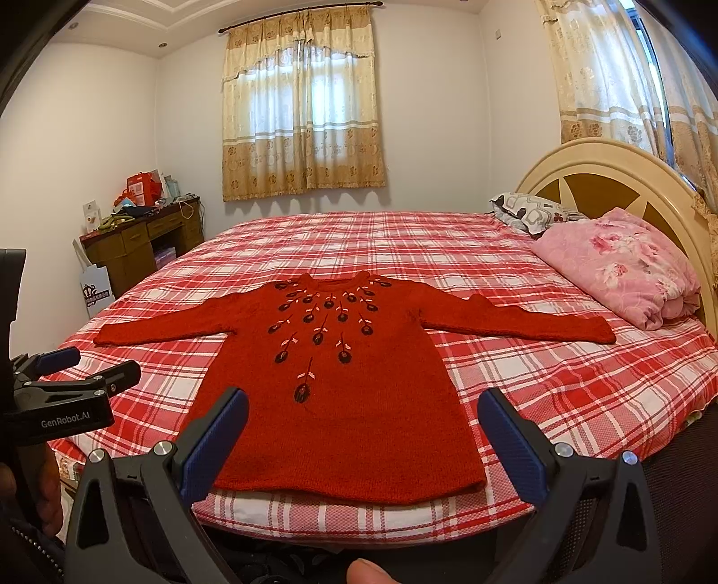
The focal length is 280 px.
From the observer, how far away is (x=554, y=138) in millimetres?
1043

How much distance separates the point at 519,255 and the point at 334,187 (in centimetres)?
177.5

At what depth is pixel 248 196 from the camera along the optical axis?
7.140 feet

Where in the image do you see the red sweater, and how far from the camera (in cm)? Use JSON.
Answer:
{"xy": [341, 404], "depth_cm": 31.4}

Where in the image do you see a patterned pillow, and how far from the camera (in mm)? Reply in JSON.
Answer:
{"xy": [530, 213], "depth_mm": 1007}

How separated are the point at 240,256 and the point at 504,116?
2.10 m

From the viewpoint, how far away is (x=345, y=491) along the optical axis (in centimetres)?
21.6

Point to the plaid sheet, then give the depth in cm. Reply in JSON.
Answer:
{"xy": [561, 382], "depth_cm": 26.6}

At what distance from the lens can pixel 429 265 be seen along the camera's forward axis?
2.356ft

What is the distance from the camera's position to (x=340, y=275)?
68.4 cm

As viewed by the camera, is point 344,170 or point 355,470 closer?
point 355,470

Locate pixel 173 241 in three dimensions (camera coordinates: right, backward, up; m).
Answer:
(-1.691, -2.013, 0.620)

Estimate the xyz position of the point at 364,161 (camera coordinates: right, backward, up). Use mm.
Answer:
(25, -2034, 1221)

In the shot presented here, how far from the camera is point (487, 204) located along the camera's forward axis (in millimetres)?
2156

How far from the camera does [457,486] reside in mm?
196

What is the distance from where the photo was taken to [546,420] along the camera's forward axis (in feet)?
0.76

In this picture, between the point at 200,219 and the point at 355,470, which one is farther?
the point at 200,219

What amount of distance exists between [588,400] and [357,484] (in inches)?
11.07

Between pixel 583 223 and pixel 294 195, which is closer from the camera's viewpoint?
pixel 583 223

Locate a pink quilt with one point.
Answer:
[624, 265]

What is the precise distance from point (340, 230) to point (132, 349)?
0.91 metres

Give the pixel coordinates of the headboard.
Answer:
[597, 166]
